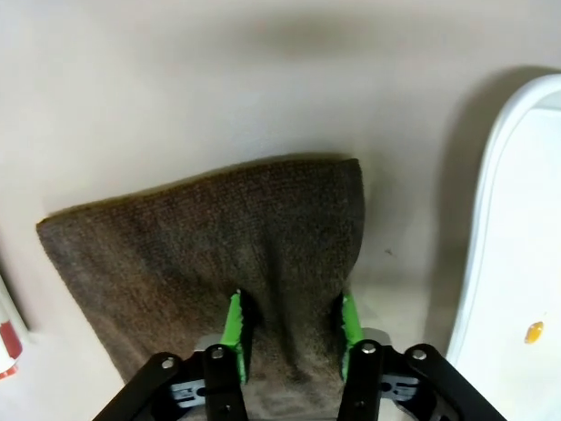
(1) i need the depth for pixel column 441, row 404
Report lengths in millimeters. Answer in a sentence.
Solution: In camera coordinates, pixel column 441, row 404 has a depth of 71 mm.
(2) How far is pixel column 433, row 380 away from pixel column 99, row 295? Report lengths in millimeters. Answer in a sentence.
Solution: Going straight from pixel column 433, row 380 to pixel column 99, row 295 covers 165 mm.
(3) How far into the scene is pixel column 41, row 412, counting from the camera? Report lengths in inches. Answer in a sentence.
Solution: Along the camera's viewing axis, pixel column 41, row 412 is 9.8 in out.
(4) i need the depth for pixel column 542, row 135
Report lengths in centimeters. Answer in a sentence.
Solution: Relative to the camera, pixel column 542, row 135 sits at a depth of 11.9 cm.
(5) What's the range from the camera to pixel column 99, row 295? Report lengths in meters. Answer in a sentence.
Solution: The range from the camera to pixel column 99, row 295 is 0.160 m.
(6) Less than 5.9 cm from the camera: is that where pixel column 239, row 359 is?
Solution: no
